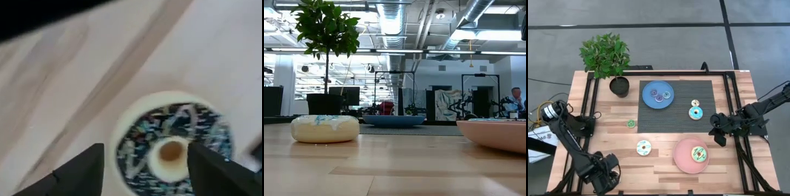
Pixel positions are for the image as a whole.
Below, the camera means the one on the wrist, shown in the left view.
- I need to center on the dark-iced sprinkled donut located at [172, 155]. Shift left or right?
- right
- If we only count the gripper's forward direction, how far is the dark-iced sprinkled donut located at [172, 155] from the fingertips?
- 4 centimeters
